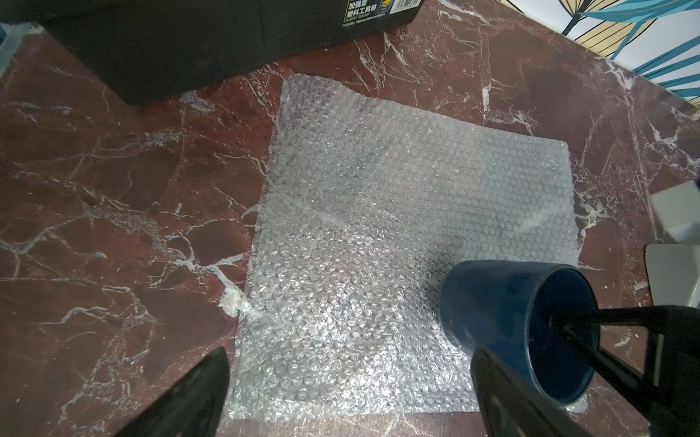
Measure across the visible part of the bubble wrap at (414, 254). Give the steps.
True size ≈ 31.2 cm
Edges: (386, 412), (439, 115)
Apparent size = sqrt((439 - 386)^2 + (412 - 115)^2) = 302 px
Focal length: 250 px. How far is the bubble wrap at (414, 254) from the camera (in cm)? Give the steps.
Distance from the camera = focal length * true size / apparent size = 250 * 31.2 / 302 = 25.8 cm
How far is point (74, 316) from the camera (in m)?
0.19
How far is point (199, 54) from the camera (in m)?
0.20
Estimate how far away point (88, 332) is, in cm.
19.0
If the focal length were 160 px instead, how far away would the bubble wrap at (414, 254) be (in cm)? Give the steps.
Distance from the camera = focal length * true size / apparent size = 160 * 31.2 / 302 = 16.5 cm
